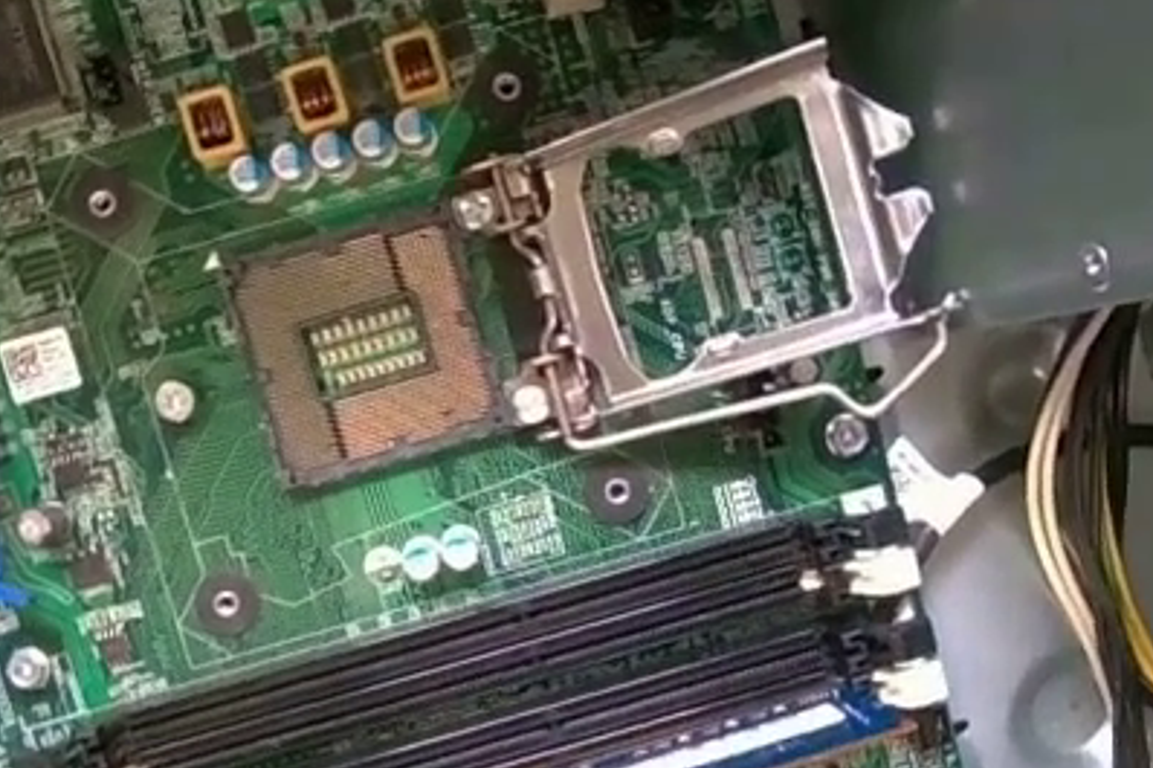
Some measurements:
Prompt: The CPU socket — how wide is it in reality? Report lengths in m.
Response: approx. 0.040 m

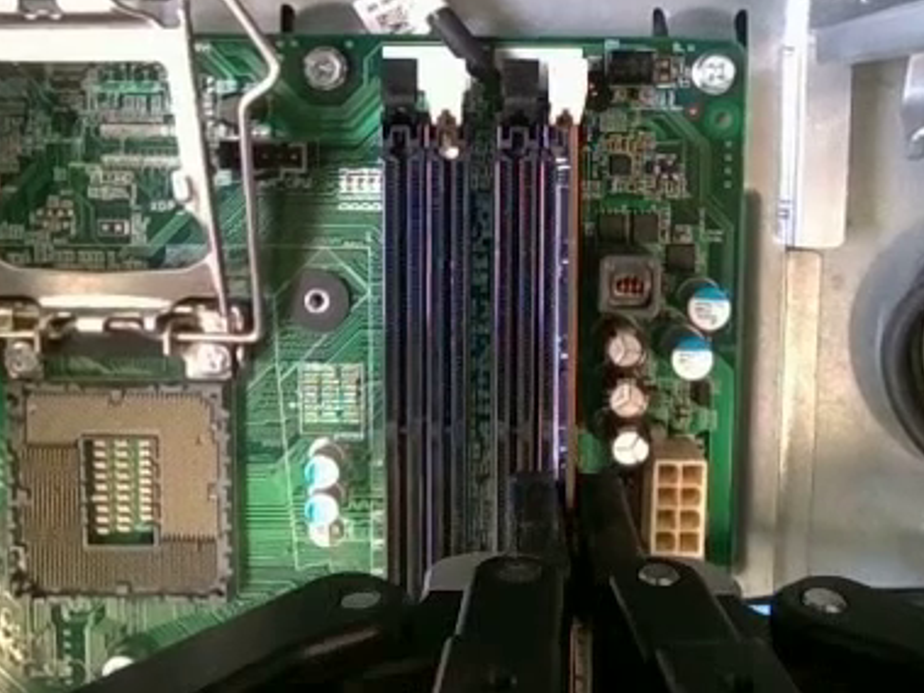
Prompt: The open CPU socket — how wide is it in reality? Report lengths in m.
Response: approx. 0.040 m

